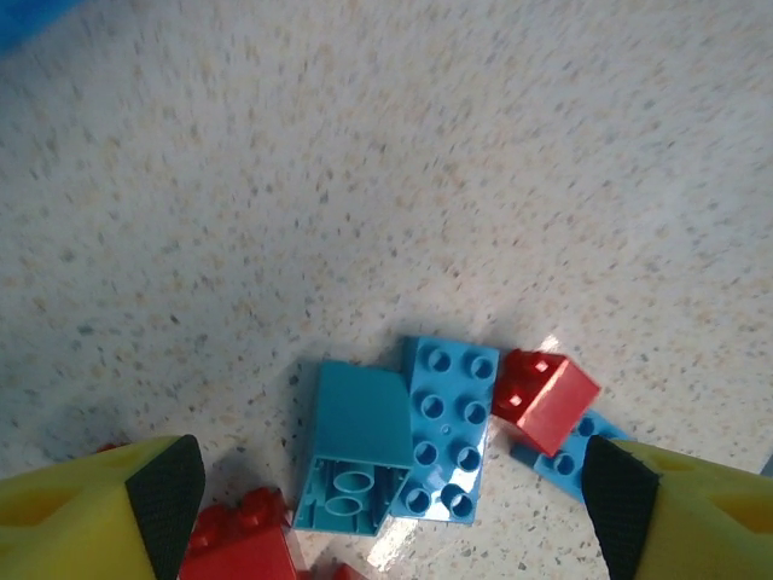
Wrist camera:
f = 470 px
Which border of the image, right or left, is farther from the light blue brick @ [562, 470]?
left
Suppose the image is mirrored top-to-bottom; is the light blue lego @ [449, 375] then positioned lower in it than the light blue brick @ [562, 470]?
yes
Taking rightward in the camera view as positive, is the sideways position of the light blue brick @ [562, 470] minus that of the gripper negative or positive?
positive
